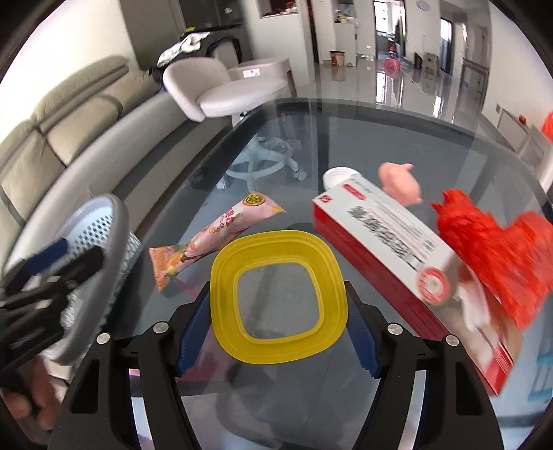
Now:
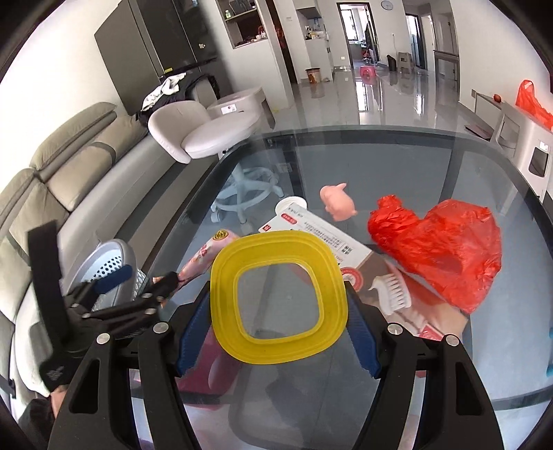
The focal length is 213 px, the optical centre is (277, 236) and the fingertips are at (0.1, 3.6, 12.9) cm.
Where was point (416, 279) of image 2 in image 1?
[491, 291]
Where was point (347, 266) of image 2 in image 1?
[433, 266]
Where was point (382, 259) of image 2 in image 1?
[463, 263]
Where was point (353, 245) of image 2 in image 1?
[435, 241]
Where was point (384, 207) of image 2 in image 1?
[456, 201]
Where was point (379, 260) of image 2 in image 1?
[460, 264]
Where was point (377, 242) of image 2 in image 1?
[448, 241]
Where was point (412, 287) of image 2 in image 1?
[489, 300]
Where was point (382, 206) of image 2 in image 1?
[453, 200]
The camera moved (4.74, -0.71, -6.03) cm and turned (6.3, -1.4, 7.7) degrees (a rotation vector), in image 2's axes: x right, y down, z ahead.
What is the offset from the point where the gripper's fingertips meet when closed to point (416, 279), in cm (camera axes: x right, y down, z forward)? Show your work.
Match in image 1: (491, 291)
Lens distortion: too large to triangulate
Depth by eye ≈ 14.3 cm
Right of the camera ≈ 11.3 cm
Down from the camera ≈ 3.5 cm
From the fingertips = (right, down, depth) − fingertips = (11.3, 3.5, 14.3) − (0.1, 3.6, 12.9) = (11.2, -0.1, 1.4) cm
Would closing now pinch that exact spot? no
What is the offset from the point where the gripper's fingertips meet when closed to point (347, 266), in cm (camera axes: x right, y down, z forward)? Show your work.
Match in image 1: (433, 266)
Lens distortion: too large to triangulate
Depth by eye ≈ 16.5 cm
Right of the camera ≈ 5.7 cm
Down from the camera ≈ 2.5 cm
From the fingertips = (right, down, depth) − fingertips = (5.7, 2.5, 16.5) − (0.1, 3.6, 12.9) = (5.6, -1.1, 3.6) cm
Would closing now pinch that exact spot? no
